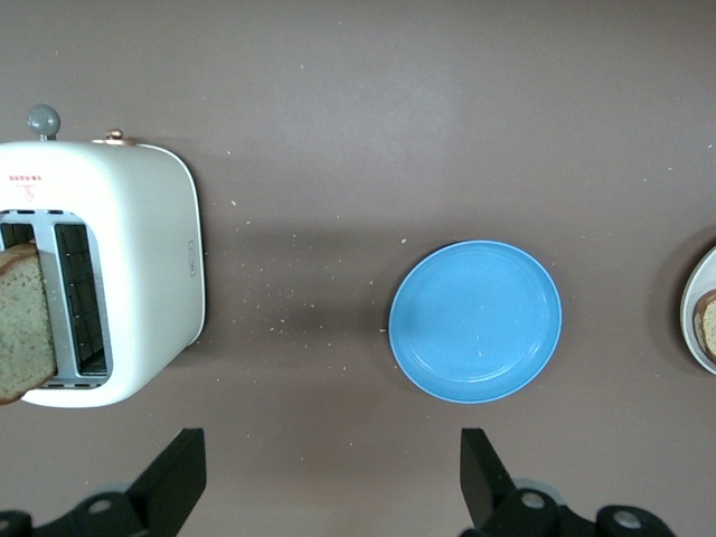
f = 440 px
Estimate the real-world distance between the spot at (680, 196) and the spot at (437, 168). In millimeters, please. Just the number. 278
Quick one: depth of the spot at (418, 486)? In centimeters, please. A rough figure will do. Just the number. 58
